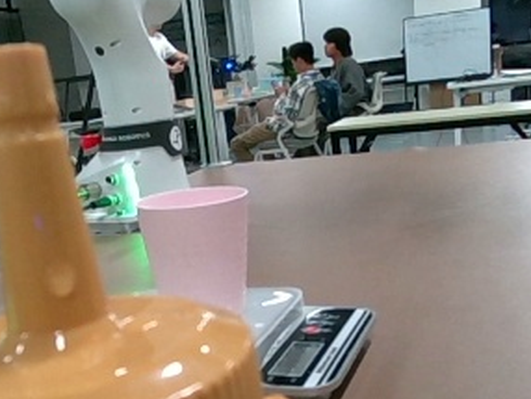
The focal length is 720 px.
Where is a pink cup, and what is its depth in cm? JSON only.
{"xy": [194, 229], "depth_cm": 45.4}
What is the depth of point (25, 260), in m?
0.092
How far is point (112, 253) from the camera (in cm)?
92.0
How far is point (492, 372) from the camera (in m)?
0.451
